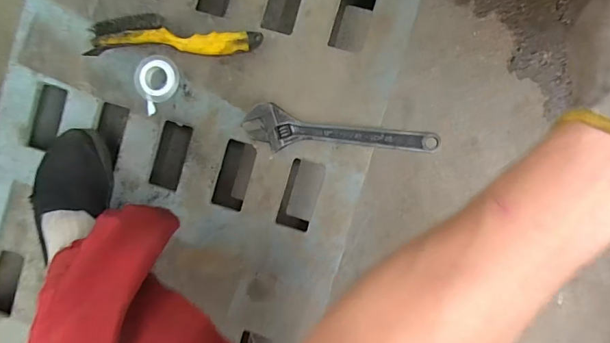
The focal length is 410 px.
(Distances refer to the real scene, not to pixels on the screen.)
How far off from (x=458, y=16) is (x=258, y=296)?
0.77 metres

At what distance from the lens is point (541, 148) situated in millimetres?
225

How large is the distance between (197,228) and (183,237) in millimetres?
29

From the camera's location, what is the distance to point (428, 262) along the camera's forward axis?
0.753ft

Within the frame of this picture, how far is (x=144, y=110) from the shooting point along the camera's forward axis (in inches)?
25.59

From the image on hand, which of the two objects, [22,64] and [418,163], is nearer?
[22,64]

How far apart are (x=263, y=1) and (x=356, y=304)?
20.90 inches

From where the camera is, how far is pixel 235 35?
1.973 feet

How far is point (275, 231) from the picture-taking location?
2.055 ft

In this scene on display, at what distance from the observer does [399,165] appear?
1021mm

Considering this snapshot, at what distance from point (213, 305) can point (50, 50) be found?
0.49 m

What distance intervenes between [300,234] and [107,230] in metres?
0.26

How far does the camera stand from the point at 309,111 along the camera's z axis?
2.053 ft

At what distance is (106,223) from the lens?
52.0cm

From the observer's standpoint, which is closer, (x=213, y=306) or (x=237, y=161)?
(x=213, y=306)

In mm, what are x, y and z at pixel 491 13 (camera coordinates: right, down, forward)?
(443, -376, 960)

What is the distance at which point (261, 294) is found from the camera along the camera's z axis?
62.8 centimetres

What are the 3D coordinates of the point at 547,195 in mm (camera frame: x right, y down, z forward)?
(130, 13, 213)

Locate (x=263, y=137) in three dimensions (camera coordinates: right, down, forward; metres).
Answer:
(-0.062, -0.051, 0.614)

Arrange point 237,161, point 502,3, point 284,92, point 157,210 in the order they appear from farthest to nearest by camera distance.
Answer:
point 502,3, point 237,161, point 284,92, point 157,210

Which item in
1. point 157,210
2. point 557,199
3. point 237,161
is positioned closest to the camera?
point 557,199

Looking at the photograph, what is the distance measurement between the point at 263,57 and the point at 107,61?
0.800 feet

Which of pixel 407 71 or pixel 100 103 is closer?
pixel 100 103
